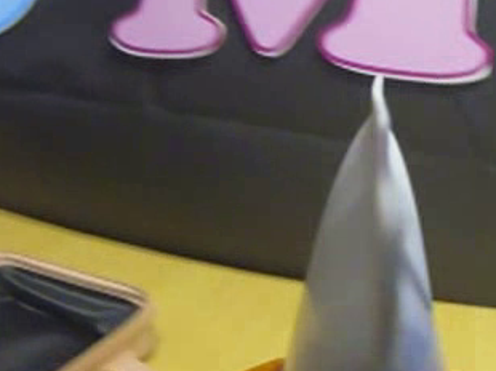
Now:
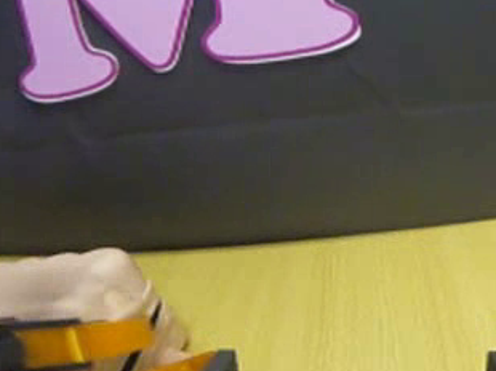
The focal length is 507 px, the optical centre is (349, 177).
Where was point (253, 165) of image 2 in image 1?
[322, 184]
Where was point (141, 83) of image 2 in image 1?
[238, 63]
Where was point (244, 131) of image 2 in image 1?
[326, 144]
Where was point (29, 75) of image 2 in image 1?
[126, 22]
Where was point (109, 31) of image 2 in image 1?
out of view
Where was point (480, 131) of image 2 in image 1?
out of view
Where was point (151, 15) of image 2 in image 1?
out of view
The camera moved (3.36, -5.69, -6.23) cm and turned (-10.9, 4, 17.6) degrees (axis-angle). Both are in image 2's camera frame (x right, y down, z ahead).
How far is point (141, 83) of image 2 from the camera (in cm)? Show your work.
Match in image 1: (238, 63)
Lens distortion: too large to triangulate
Depth ≈ 48.7 cm
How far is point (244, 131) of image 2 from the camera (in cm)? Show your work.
Match in image 1: (326, 144)
Lens distortion: too large to triangulate
Depth ≈ 52.8 cm
